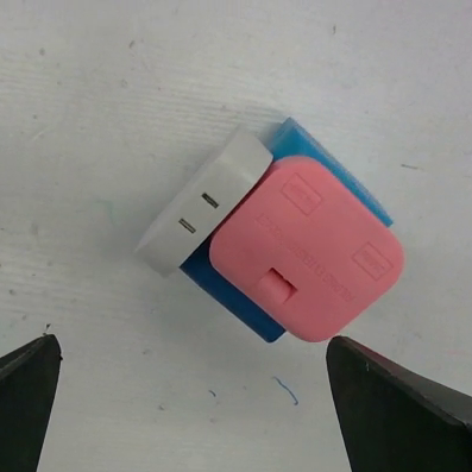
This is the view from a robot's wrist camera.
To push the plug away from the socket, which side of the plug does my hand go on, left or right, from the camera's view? Right.
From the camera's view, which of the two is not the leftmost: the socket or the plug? The socket.
